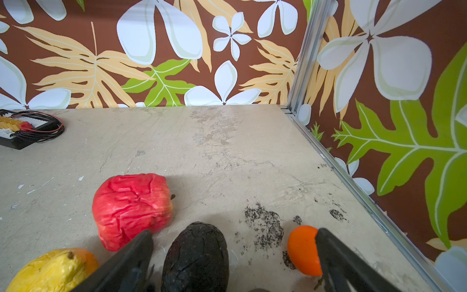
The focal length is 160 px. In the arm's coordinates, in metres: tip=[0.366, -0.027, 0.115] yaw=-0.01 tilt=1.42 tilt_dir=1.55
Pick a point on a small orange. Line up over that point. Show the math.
Small orange: pixel (303, 250)
Spot straight below the gripper: (228, 281)
Error right in the image ≈ 0.074 m
Error up in the image ≈ 0.030 m
Image right, in the arm's axes = (cos(yaw), sin(yaw)) = (cos(-0.01), sin(-0.01)) = (1.000, -0.010)
Image up, in the arm's axes = (-sin(yaw), cos(yaw)) = (0.010, 1.000)
Move = error right * image right + error up * image up = 0.074 * (1.000, -0.010) + 0.030 * (0.010, 1.000) = (0.074, 0.029) m
Target = tip + move = (0.366, -0.027) + (0.074, 0.029) = (0.440, 0.002) m
Length of the move = sqrt(0.074^2 + 0.029^2) = 0.079 m
Lined up to begin with (within 0.02 m)? 0.079 >= 0.02, so no
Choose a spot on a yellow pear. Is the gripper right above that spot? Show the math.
Yellow pear: pixel (50, 270)
Spot straight below the gripper: (228, 281)
Error right in the image ≈ -0.129 m
Error up in the image ≈ -0.001 m
Image right, in the arm's axes = (cos(yaw), sin(yaw)) = (cos(-0.01), sin(-0.01)) = (1.000, -0.010)
Image up, in the arm's axes = (-sin(yaw), cos(yaw)) = (0.010, 1.000)
Move = error right * image right + error up * image up = -0.129 * (1.000, -0.010) + (-0.001) * (0.010, 1.000) = (-0.129, 0.000) m
Target = tip + move = (0.366, -0.027) + (-0.129, 0.000) = (0.237, -0.027) m
Length of the move = sqrt((-0.129)^2 + 0.000^2) = 0.129 m
Lined up (within 0.02 m)? 0.129 >= 0.02, so no
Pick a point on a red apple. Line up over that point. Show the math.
Red apple: pixel (132, 207)
Spot straight below the gripper: (228, 281)
Error right in the image ≈ -0.091 m
Error up in the image ≈ 0.044 m
Image right, in the arm's axes = (cos(yaw), sin(yaw)) = (cos(-0.01), sin(-0.01)) = (1.000, -0.010)
Image up, in the arm's axes = (-sin(yaw), cos(yaw)) = (0.010, 1.000)
Move = error right * image right + error up * image up = -0.091 * (1.000, -0.010) + 0.044 * (0.010, 1.000) = (-0.091, 0.045) m
Target = tip + move = (0.366, -0.027) + (-0.091, 0.045) = (0.275, 0.018) m
Length of the move = sqrt((-0.091)^2 + 0.045^2) = 0.102 m
Lined up to begin with (within 0.02 m)? 0.102 >= 0.02, so no
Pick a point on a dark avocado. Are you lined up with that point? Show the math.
Dark avocado: pixel (195, 258)
Spot straight below the gripper: (228, 281)
Error right in the image ≈ -0.027 m
Error up in the image ≈ 0.009 m
Image right, in the arm's axes = (cos(yaw), sin(yaw)) = (cos(-0.01), sin(-0.01)) = (1.000, -0.010)
Image up, in the arm's axes = (-sin(yaw), cos(yaw)) = (0.010, 1.000)
Move = error right * image right + error up * image up = -0.027 * (1.000, -0.010) + 0.009 * (0.010, 1.000) = (-0.027, 0.009) m
Target = tip + move = (0.366, -0.027) + (-0.027, 0.009) = (0.339, -0.018) m
Length of the move = sqrt((-0.027)^2 + 0.009^2) = 0.028 m
Lined up (within 0.02 m)? 0.028 >= 0.02, so no
